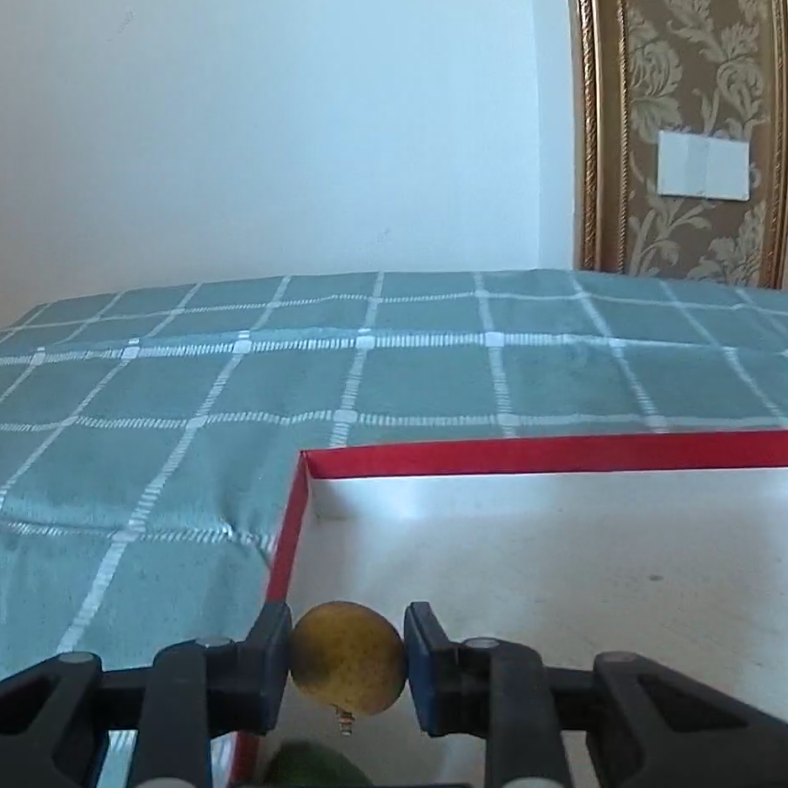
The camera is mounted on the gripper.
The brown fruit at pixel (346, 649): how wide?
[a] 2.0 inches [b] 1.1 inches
b

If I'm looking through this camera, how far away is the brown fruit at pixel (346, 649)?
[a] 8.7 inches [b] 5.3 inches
b

